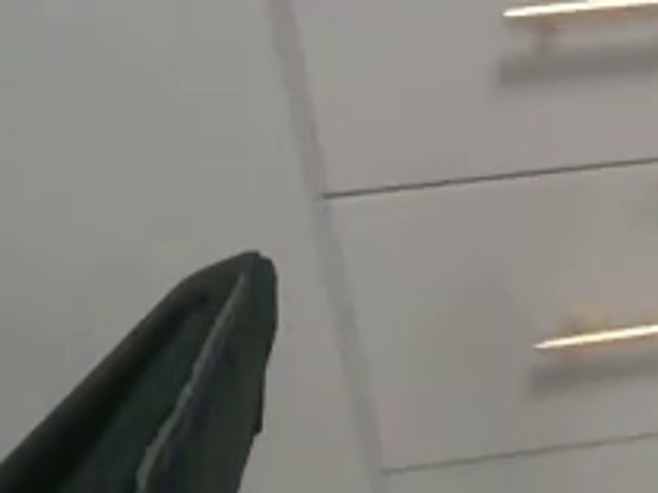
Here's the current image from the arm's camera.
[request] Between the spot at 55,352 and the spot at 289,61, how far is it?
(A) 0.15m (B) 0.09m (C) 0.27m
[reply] C
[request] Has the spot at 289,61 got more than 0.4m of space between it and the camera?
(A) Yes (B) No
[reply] A
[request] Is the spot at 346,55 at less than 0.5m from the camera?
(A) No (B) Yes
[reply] A
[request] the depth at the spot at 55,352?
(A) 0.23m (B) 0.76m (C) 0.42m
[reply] B
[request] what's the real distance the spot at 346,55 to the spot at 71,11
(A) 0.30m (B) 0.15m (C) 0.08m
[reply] B
